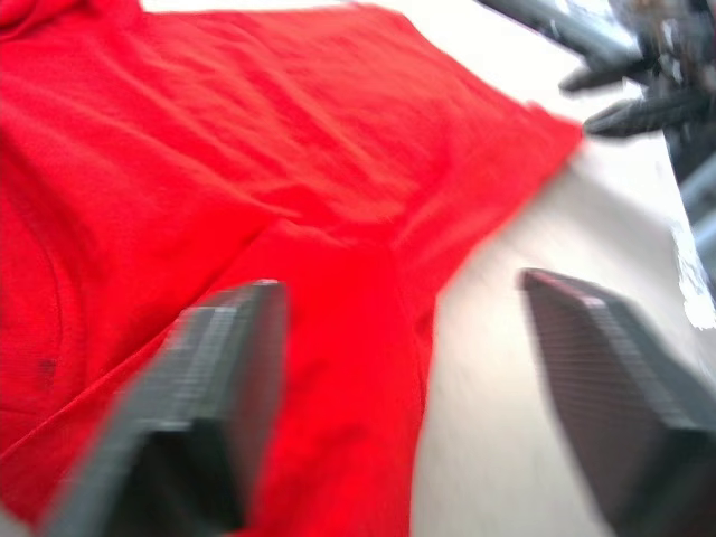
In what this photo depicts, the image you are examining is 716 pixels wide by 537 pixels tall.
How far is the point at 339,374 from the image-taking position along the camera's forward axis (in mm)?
146

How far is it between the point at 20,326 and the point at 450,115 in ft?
0.924

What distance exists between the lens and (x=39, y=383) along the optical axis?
0.390 ft

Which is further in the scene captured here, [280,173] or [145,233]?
[280,173]

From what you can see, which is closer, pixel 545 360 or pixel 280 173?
pixel 545 360

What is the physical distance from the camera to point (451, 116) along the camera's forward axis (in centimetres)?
31.7

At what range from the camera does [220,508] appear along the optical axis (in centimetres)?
6.5

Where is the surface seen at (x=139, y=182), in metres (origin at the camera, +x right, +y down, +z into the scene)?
(-0.086, -0.032, 0.174)

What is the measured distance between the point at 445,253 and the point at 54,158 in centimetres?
16.6

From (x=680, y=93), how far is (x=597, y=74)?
0.068 m

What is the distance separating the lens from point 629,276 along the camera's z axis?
249 mm

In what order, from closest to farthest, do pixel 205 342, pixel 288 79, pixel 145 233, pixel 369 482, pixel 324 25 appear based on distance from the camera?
pixel 205 342, pixel 369 482, pixel 145 233, pixel 288 79, pixel 324 25

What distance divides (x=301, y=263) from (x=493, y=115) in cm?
24.5

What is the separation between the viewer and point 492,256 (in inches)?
8.79

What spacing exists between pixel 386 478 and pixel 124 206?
132 millimetres

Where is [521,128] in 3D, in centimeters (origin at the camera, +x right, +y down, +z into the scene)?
(12.7, -10.5, 34.0)

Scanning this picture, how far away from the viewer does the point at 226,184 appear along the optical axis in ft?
0.621

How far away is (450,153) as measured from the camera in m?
0.278

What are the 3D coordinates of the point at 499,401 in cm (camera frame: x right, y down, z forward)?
(5.2, 5.0, 16.0)

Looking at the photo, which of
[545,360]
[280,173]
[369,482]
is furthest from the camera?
[280,173]

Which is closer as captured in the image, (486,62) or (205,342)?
(205,342)

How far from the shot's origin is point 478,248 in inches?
8.77

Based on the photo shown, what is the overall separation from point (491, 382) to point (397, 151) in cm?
15.1
